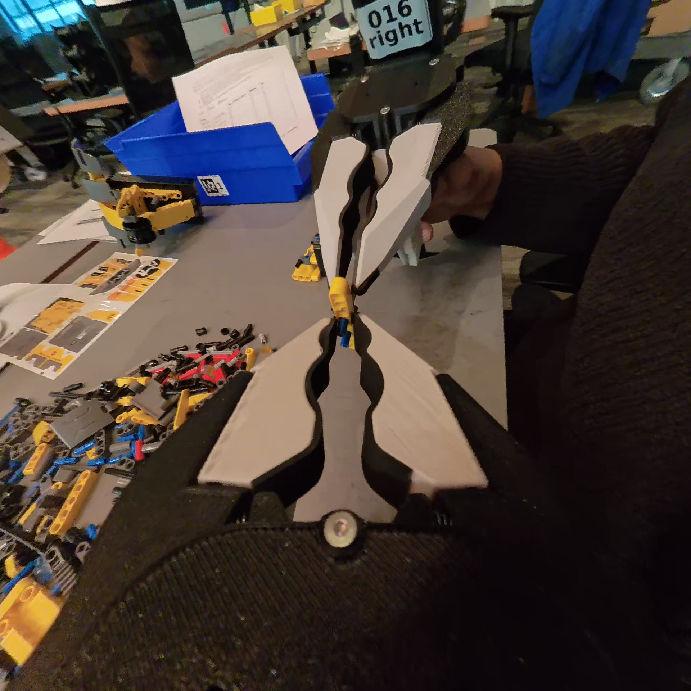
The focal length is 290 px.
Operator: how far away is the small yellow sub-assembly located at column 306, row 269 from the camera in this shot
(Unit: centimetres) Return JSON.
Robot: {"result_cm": 32}
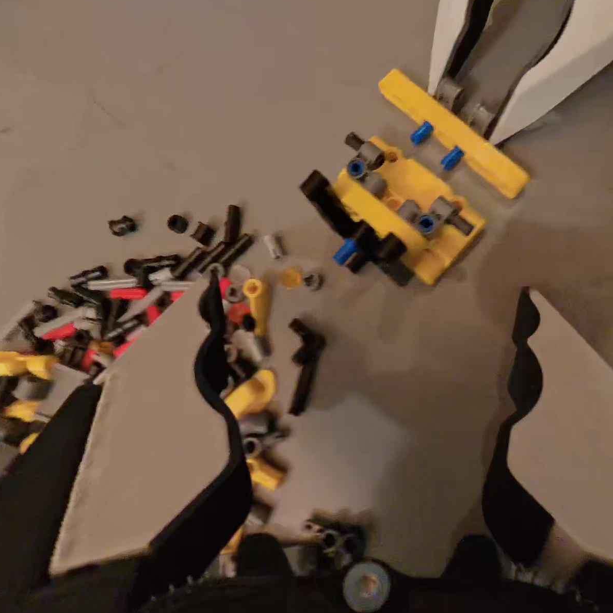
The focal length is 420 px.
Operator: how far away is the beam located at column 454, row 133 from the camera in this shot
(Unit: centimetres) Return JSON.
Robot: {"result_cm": 15}
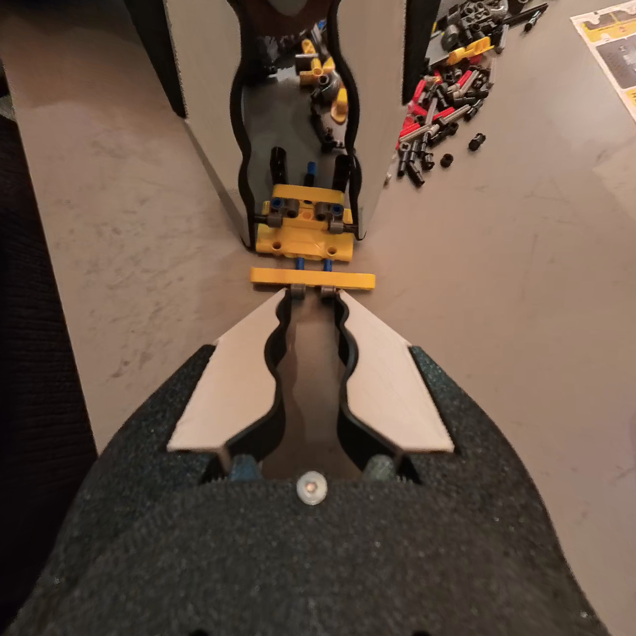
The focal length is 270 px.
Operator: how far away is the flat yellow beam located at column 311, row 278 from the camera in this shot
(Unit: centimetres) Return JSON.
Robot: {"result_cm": 15}
